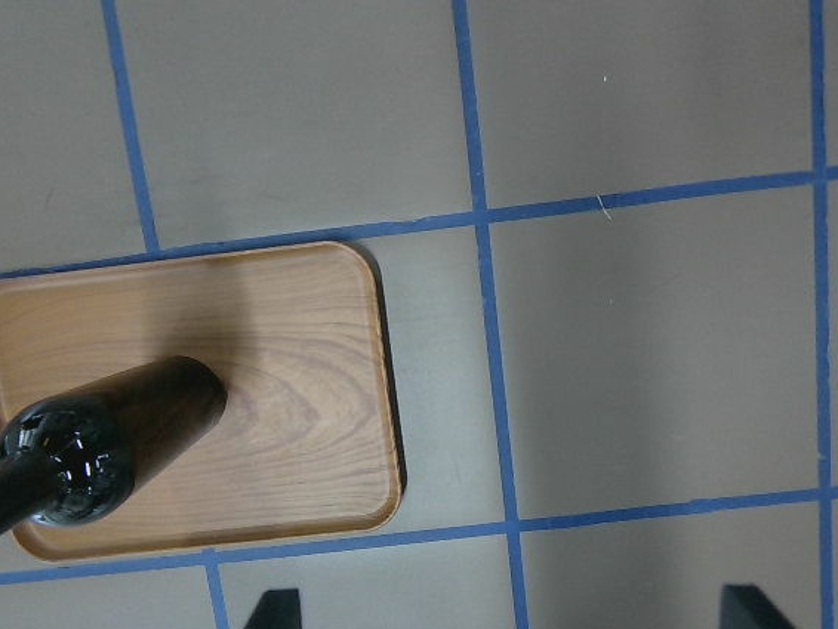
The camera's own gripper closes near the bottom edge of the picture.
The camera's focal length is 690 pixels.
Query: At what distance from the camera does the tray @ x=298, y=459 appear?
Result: 52.9 cm or so.
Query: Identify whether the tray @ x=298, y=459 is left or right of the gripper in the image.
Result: Left, as far as I can tell.
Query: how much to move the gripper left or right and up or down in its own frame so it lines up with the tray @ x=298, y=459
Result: Go 13.4 cm left and 6.2 cm down.
